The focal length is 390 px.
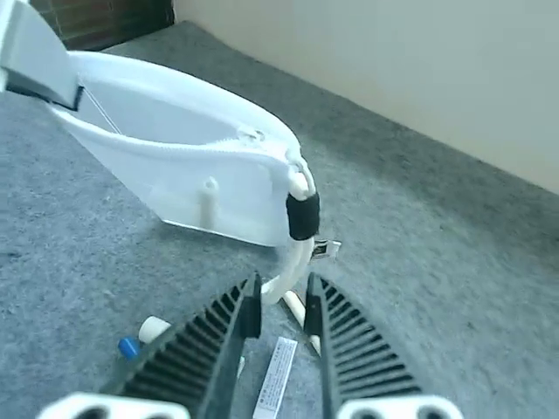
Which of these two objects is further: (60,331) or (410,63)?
(410,63)

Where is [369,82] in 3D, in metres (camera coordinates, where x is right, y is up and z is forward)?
(0.103, 0.164, 0.507)

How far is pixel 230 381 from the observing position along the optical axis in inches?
3.80

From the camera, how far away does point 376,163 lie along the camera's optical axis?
458 mm

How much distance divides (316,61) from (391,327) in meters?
0.378

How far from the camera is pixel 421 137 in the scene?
0.493 meters

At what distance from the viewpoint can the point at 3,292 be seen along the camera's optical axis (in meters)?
0.331

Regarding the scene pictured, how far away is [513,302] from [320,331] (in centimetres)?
30.1

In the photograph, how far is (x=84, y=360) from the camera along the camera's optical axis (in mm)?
294

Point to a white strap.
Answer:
(293, 262)

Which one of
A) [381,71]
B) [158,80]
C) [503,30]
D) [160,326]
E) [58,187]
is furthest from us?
[381,71]

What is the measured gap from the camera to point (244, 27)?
0.593 metres

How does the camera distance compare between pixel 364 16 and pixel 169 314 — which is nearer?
pixel 169 314

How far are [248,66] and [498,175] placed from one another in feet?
1.250

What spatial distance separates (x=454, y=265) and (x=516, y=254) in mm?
64

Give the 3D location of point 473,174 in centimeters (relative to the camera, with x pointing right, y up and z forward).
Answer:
(20.9, 4.1, 44.8)

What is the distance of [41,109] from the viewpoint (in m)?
0.515

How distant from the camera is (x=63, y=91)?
0.171 metres
